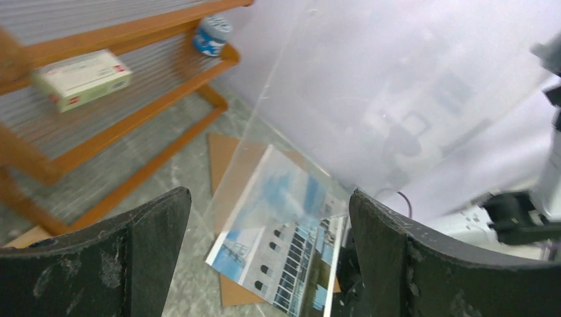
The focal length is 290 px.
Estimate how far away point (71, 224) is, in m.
0.43
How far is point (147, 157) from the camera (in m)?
0.59
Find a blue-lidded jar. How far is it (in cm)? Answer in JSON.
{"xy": [213, 32], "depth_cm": 60.0}
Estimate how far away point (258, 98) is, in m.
0.90
